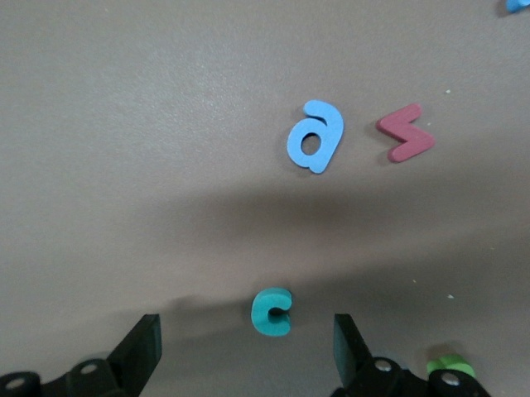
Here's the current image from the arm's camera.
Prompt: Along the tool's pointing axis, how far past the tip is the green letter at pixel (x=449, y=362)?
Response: 1.4 cm

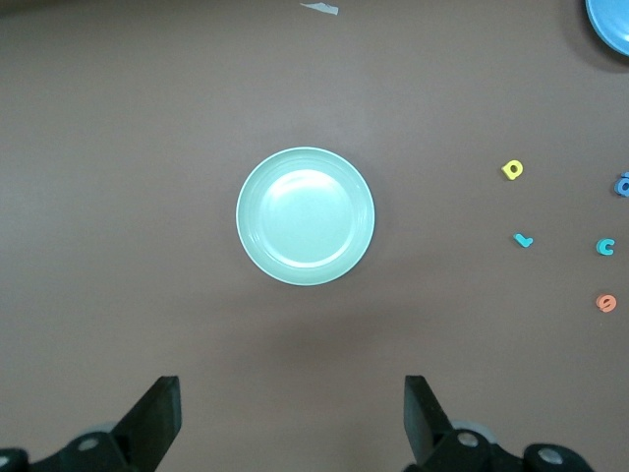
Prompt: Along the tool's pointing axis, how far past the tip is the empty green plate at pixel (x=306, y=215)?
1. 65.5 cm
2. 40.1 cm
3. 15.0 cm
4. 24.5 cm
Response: 2

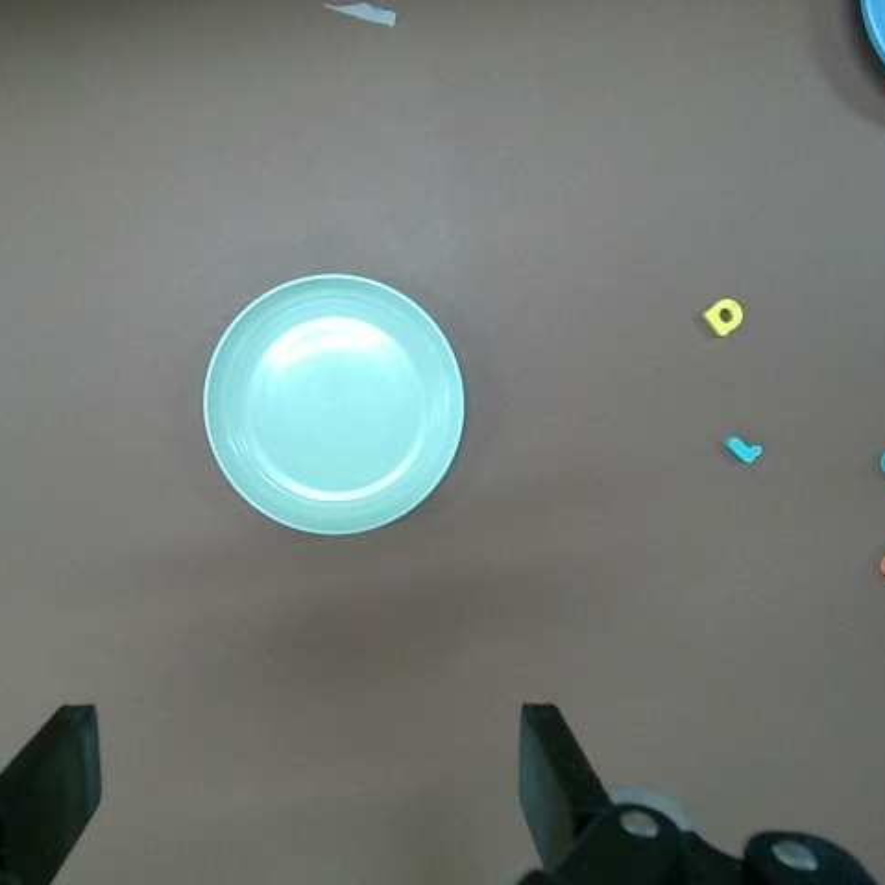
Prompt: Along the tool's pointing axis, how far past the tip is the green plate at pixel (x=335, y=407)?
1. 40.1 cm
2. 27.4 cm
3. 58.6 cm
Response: 1

